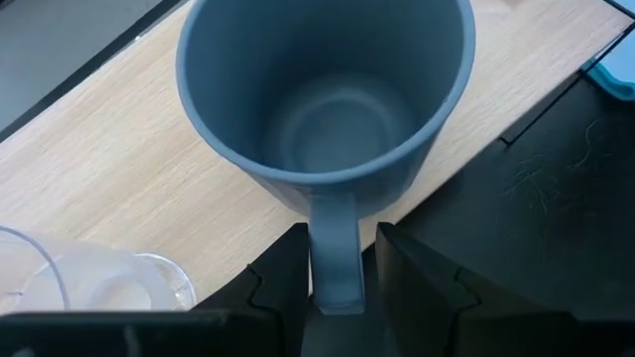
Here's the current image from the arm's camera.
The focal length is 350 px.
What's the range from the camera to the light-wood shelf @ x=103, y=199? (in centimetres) 18.8cm
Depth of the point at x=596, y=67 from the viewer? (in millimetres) 307mm
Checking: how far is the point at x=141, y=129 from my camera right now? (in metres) 0.196m
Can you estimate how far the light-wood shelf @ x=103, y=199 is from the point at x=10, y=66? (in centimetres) 190.5cm
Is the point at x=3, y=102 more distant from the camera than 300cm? No
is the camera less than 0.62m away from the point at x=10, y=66 No
